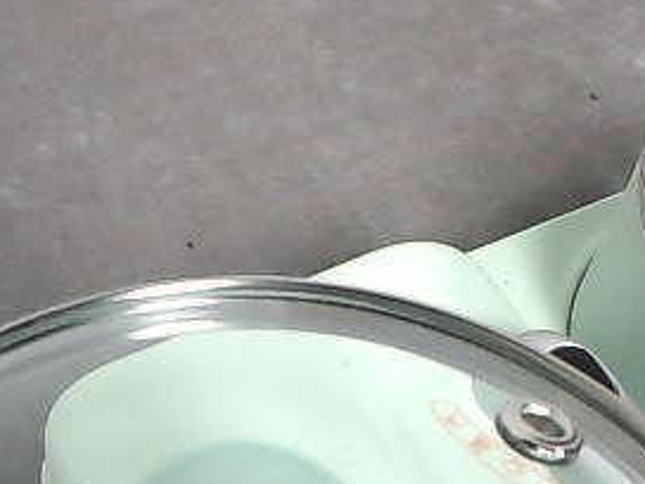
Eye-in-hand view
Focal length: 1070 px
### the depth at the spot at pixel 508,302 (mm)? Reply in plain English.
Along the camera's viewing axis, the spot at pixel 508,302 is 379 mm out.

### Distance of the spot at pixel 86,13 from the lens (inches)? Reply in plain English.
From the lens, the spot at pixel 86,13 is about 22.0 in away.

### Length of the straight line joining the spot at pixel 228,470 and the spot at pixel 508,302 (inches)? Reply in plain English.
The distance from the spot at pixel 228,470 to the spot at pixel 508,302 is 10.8 in.

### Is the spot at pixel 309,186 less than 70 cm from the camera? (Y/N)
Y

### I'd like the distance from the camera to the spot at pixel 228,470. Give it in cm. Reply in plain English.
From the viewpoint of this photo, the spot at pixel 228,470 is 11.4 cm away.

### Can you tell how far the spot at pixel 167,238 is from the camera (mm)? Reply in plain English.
From the lens, the spot at pixel 167,238 is about 480 mm away.

